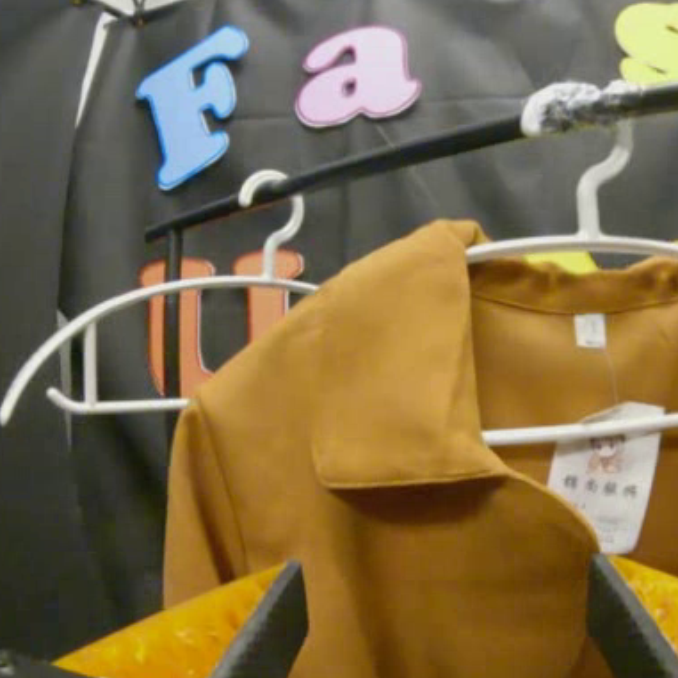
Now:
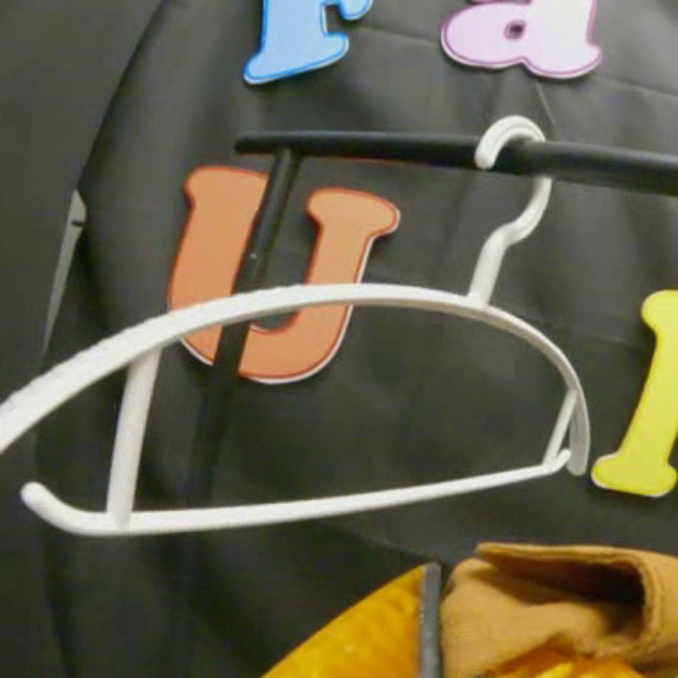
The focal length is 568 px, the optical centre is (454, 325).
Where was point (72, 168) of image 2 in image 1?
[50, 291]
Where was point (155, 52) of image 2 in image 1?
[84, 182]
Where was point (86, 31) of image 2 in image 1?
[25, 178]
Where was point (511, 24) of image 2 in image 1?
[345, 83]
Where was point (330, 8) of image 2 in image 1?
[205, 112]
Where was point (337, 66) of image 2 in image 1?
[224, 158]
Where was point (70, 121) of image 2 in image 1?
[37, 251]
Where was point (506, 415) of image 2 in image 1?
hidden
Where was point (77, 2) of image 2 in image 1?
[10, 157]
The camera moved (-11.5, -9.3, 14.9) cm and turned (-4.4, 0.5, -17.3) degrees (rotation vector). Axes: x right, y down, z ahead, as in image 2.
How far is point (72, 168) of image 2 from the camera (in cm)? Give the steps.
In image 1: (50, 291)
Lens distortion: too large to triangulate
Depth ≈ 61.4 cm
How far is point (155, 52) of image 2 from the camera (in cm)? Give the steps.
In image 1: (84, 182)
Lens distortion: too large to triangulate
Depth ≈ 66.6 cm
